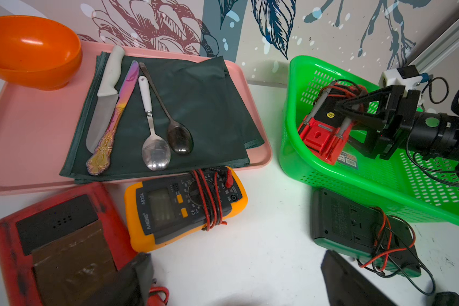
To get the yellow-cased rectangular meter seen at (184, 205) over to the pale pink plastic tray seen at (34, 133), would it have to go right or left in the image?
Left.
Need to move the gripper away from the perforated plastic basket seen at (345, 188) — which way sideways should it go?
Left.
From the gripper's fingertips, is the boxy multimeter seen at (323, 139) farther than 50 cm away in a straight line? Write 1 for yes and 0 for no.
0
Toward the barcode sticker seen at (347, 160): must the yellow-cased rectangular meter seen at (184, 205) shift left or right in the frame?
Right.
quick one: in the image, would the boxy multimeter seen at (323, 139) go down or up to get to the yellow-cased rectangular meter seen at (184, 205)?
Down.
